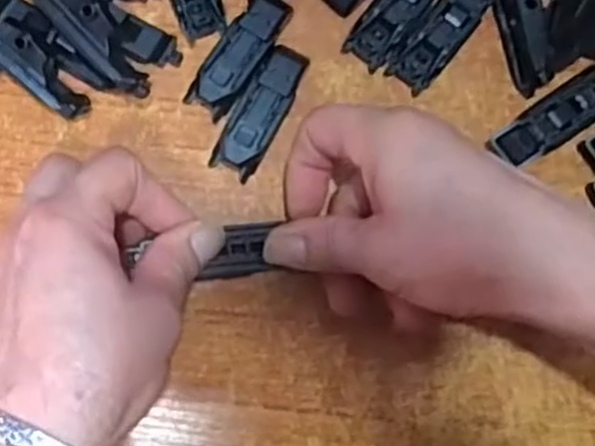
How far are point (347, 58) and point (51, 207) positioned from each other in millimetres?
171

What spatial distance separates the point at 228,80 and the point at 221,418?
0.500ft

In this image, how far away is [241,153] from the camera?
1.150 feet

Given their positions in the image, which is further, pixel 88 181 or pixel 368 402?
pixel 368 402

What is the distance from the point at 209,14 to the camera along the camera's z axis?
1.197ft

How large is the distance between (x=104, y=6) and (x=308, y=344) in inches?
7.04

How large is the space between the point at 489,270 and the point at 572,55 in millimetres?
150

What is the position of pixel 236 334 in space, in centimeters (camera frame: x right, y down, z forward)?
(-2.8, 5.0, 34.6)

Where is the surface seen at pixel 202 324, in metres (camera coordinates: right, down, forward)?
(-0.043, 0.046, 0.345)

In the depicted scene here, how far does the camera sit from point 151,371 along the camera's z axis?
0.270 m

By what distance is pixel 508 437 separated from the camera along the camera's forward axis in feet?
1.156

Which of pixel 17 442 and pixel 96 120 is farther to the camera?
pixel 96 120

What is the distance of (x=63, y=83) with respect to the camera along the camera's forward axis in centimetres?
35.1

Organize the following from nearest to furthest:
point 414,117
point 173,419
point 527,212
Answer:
1. point 527,212
2. point 414,117
3. point 173,419

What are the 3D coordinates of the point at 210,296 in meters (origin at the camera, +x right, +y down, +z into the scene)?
(-0.040, 0.033, 0.349)

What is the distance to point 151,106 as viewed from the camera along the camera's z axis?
358 mm

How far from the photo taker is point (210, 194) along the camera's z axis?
356 millimetres

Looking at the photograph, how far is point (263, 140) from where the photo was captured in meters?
0.353

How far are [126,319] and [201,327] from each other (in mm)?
85

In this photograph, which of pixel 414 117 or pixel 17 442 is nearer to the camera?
pixel 17 442

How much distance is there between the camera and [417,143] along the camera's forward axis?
0.949 feet

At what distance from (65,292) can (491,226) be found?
14.6 cm

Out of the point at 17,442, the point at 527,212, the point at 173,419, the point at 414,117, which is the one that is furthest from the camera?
the point at 173,419
